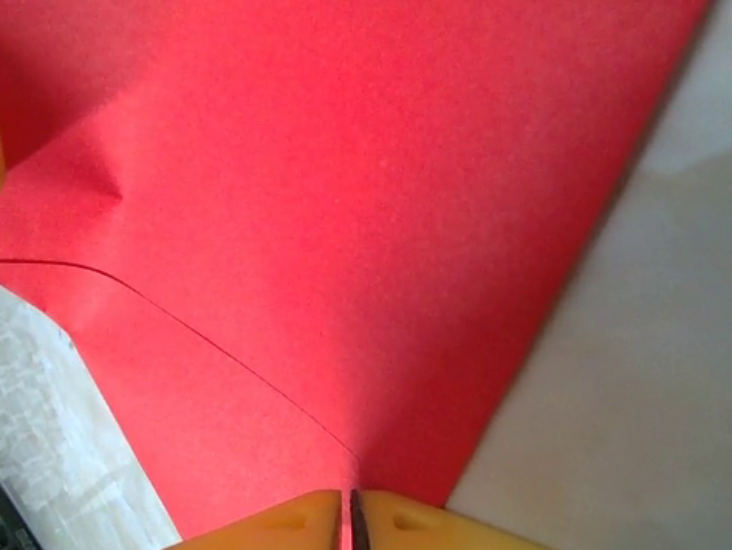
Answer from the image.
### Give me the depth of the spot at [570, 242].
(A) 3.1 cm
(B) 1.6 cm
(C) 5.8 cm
C

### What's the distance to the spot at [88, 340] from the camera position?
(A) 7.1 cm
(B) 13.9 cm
B

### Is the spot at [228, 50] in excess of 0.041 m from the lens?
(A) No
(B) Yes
B

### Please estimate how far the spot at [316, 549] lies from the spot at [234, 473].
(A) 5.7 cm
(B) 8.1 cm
A

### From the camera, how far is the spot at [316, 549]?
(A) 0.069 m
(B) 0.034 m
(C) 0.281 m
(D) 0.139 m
A

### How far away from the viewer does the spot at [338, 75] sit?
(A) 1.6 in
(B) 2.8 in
B

